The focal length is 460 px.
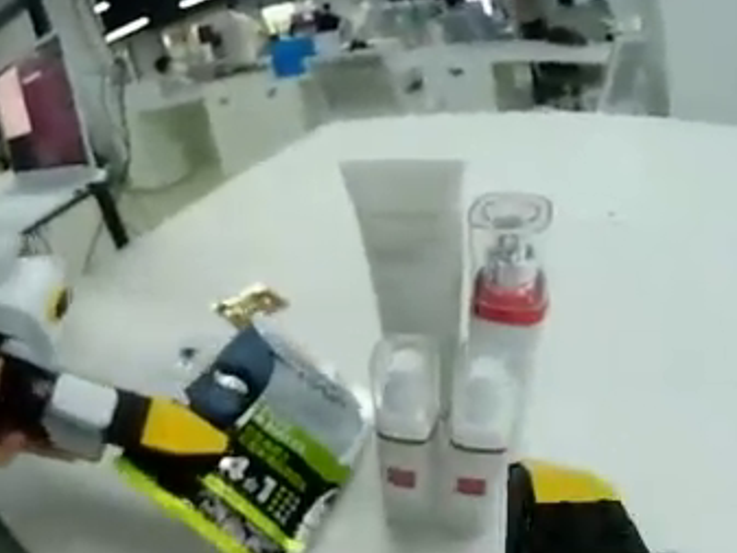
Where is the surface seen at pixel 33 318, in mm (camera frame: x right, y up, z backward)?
(-183, -25, -207)

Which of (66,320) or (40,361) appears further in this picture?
(66,320)

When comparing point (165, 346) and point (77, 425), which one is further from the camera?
point (165, 346)

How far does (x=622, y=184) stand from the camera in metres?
0.617

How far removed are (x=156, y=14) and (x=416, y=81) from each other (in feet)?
12.246

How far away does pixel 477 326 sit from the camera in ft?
0.721

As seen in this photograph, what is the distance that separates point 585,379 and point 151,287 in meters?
0.508

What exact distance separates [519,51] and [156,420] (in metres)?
2.842

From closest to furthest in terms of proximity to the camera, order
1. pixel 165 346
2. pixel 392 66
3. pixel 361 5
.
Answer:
pixel 165 346
pixel 392 66
pixel 361 5

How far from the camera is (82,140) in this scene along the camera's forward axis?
1.912 ft

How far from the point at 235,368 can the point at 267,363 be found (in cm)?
2.1

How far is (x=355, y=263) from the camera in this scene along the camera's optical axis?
531mm

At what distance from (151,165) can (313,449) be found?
139.14 inches

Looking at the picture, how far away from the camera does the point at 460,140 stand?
0.899 m

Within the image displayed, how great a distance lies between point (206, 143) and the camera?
318.4 cm

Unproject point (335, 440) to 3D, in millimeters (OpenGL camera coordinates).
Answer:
(-17, -104, -282)

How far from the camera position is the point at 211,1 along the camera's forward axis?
14.454ft

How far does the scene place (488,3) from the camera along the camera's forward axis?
4.294m

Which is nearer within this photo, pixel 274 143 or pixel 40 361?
pixel 40 361

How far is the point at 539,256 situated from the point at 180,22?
18.041 ft

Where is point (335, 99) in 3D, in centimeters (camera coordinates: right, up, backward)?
(-12.6, 84.5, -211.3)

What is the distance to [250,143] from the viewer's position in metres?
2.879

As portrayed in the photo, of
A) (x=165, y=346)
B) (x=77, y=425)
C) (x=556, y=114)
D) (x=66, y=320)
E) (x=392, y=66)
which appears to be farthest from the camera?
(x=392, y=66)
